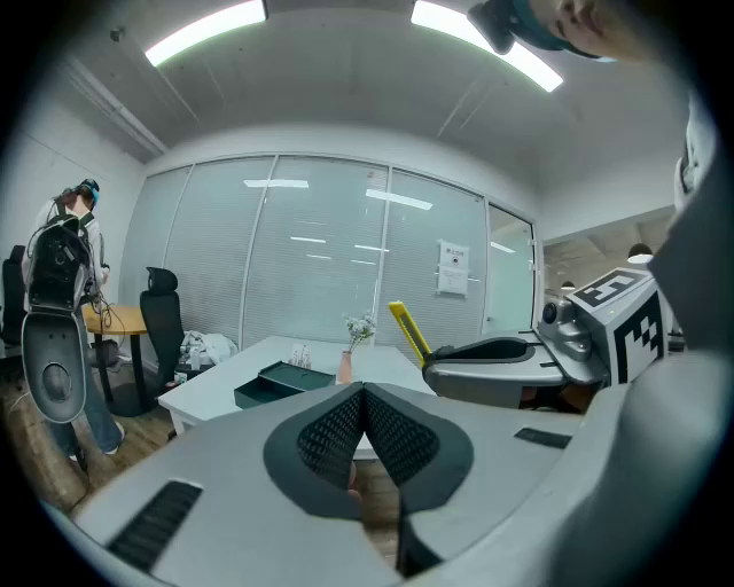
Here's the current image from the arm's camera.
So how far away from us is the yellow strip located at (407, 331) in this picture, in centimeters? The depth is 14.8 cm.
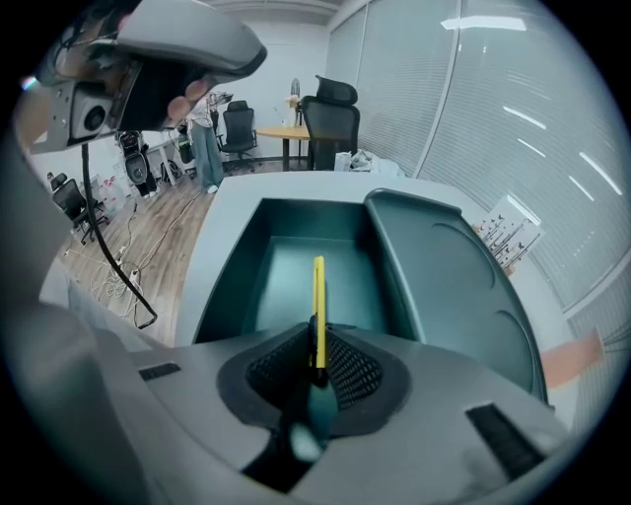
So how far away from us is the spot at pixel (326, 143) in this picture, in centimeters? The depth is 83.4 cm.
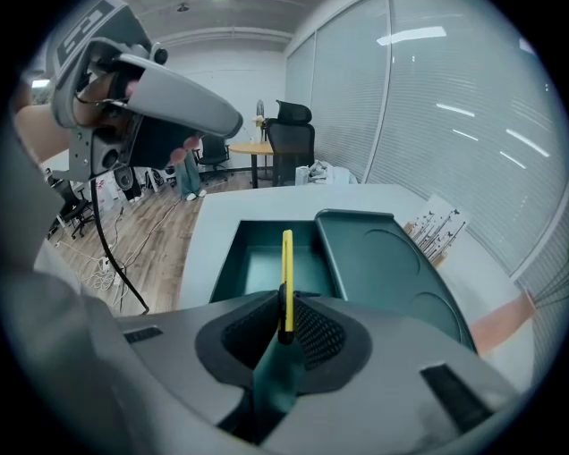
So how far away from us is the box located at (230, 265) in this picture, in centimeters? The depth is 15.1 cm.
